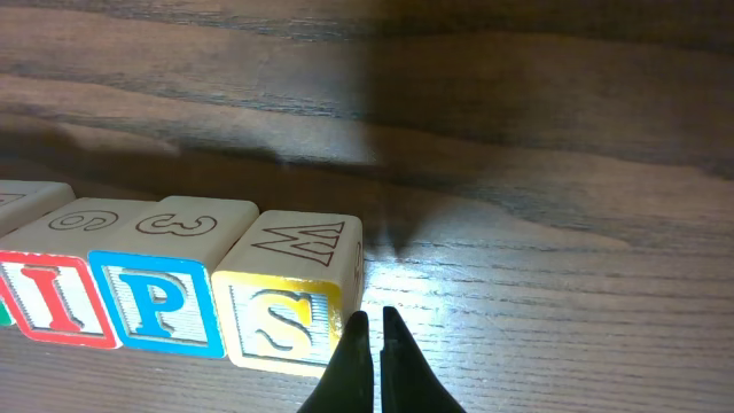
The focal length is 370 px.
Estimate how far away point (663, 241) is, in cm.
9.4
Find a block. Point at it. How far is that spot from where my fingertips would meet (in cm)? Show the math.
Where the fingertips would meet: pixel (362, 341), depth ≈ 9.5 cm
Block: pixel (289, 277), depth ≈ 8.1 cm
Forward = object depth − fingertip depth = 8.1 − 9.5 = -1.4 cm
Right of the fingertips ≈ -1.6 cm
Down from the fingertips ≈ -1.9 cm
Total distance = √(forward² + right² + down²) = √((-1.4)² + (-1.6)² + (-1.9)²) = 2.9 cm
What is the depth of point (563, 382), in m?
0.119
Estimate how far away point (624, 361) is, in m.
0.112
